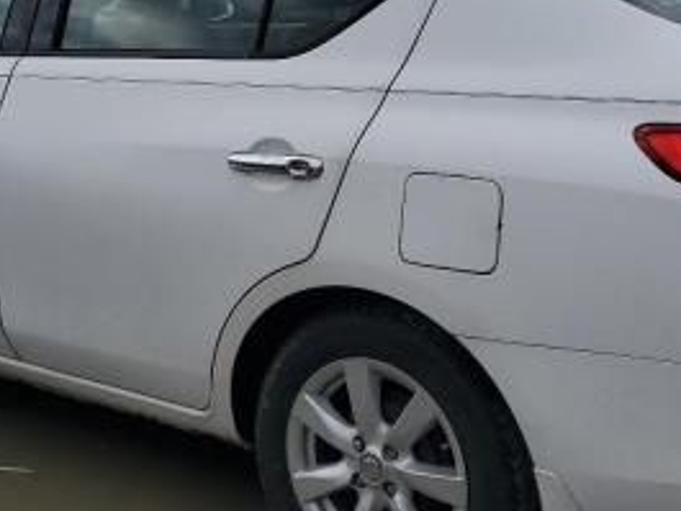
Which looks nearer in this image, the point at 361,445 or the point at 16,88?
the point at 361,445

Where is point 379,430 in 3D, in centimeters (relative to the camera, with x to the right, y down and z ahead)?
(8, 37, 287)

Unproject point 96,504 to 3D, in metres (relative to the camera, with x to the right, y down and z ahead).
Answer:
(-0.65, 0.66, 3.58)

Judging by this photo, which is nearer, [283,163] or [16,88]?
[283,163]

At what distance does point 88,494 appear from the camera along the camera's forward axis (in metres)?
3.64

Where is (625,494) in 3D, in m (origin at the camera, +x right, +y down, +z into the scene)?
(0.54, 0.45, 2.51)

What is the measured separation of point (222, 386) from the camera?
10.2ft

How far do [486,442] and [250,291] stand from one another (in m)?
0.64

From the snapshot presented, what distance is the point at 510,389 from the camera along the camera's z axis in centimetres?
259

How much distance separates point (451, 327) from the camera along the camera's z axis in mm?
2629

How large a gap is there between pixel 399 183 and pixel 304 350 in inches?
18.6

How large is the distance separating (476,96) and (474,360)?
0.53 m

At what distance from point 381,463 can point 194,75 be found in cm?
100

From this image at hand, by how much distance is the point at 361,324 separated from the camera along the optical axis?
2.80 meters

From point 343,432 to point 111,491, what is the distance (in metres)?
1.00

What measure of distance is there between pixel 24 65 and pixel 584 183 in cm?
167

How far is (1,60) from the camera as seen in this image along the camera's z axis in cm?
354

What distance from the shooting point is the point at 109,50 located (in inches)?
132

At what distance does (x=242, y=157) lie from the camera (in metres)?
2.93

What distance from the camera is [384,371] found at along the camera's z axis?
2.81 m
